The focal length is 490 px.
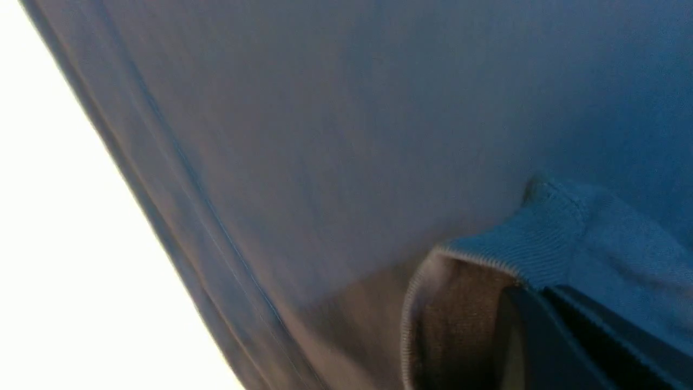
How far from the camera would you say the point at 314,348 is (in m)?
0.220

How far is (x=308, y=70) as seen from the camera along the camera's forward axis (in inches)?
8.11

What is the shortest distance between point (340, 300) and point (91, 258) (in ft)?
0.356

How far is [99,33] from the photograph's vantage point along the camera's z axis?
195 millimetres

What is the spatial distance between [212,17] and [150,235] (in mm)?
95

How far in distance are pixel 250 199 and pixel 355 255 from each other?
52mm

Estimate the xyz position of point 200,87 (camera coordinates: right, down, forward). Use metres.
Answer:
(-0.061, -0.047, 0.203)

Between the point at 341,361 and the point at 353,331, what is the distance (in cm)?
1.5

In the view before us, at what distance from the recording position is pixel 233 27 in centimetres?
20.2

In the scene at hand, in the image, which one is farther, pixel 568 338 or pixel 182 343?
pixel 182 343

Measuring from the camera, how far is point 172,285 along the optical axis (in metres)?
0.215

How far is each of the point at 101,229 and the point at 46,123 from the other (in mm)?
48

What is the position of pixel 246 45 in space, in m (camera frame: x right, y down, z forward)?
(-0.042, -0.064, 0.203)

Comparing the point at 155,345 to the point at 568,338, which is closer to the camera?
the point at 568,338

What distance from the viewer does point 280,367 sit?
22.1 centimetres

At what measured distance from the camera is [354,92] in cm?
20.9

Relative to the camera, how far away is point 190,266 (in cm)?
21.3

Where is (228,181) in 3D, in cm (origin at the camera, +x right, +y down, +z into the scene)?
(-5.1, -0.8, 20.7)

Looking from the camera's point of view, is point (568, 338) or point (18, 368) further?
point (18, 368)

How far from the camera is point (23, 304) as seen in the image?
213 mm

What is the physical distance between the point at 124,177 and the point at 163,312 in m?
0.061
